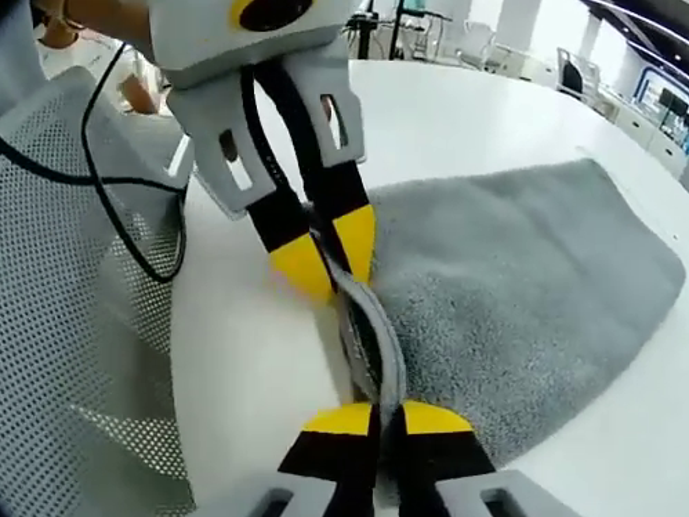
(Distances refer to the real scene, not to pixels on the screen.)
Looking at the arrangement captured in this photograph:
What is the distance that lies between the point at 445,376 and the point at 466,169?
0.203m

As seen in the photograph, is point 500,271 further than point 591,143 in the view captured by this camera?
No

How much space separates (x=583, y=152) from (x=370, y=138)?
366 millimetres

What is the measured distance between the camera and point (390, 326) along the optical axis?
0.423ft

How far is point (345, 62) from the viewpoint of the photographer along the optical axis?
11.8 centimetres

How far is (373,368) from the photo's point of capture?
12.5cm

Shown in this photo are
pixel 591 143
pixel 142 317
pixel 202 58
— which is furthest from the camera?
pixel 591 143

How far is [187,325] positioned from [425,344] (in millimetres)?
129

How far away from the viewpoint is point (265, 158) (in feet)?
0.407

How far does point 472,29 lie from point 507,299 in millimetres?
3581

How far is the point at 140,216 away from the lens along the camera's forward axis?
0.172 m

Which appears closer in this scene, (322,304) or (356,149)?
(356,149)

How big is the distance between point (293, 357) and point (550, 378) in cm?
13.1

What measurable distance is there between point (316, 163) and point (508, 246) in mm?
131

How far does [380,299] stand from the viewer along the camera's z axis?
14.7cm

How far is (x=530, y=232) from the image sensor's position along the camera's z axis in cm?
17.8

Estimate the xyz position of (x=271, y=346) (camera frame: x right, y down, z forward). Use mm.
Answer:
(-38, 43, 140)

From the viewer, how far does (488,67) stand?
2785 millimetres

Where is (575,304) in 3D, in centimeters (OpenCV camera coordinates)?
(14.2, 2.7, 13.8)

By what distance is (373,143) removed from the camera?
0.903 ft

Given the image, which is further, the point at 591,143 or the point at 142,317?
the point at 591,143

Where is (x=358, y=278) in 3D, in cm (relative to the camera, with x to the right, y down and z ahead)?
(0.7, 1.0, 14.8)

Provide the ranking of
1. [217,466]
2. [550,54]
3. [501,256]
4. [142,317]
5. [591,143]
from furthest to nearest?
1. [550,54]
2. [591,143]
3. [501,256]
4. [142,317]
5. [217,466]
